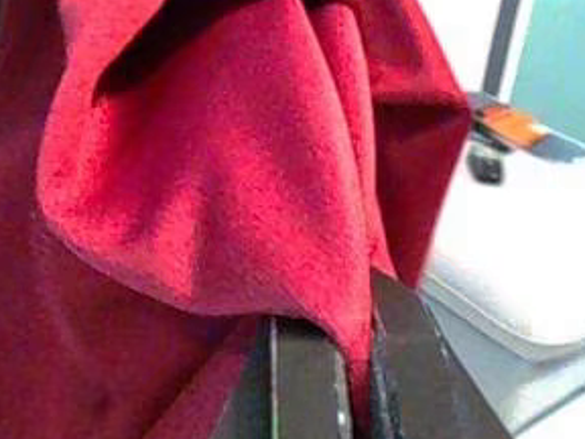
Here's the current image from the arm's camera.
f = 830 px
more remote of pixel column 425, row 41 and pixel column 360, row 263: Pixel column 425, row 41.
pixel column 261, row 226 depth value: 9 cm.
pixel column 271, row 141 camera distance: 10 cm.
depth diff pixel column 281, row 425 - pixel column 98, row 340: -5 cm.
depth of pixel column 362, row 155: 10 cm.
